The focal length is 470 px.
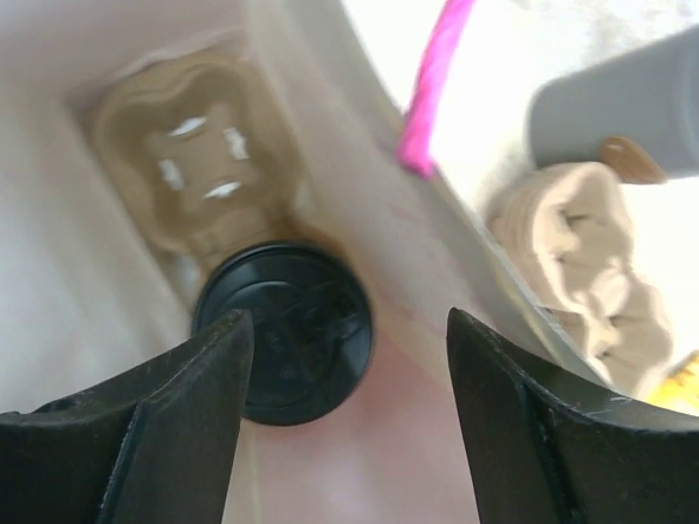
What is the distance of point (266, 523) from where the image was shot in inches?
13.65

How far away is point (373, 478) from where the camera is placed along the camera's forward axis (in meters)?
0.378

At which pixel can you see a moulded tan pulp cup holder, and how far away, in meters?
(196, 168), 0.277 meters

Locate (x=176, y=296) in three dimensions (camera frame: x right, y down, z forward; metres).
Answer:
(-0.117, 0.023, 0.316)

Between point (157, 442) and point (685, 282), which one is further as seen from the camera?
point (685, 282)

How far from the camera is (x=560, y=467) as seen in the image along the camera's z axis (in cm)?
6.9

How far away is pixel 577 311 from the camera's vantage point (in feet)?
1.162

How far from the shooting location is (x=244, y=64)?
281mm

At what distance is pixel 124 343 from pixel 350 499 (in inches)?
8.41

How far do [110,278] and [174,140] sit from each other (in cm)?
10.0

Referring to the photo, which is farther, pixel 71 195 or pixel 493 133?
pixel 493 133

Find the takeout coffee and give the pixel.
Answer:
(291, 357)

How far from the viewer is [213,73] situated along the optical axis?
27.5 cm

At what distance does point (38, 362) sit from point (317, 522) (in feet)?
0.765

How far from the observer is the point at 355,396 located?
1.204 feet

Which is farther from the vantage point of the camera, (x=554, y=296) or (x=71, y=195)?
(x=554, y=296)

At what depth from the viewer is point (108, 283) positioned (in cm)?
30.0

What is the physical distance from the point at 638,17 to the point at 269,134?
419 mm

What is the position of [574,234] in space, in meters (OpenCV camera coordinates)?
(0.195, -0.024, 0.399)
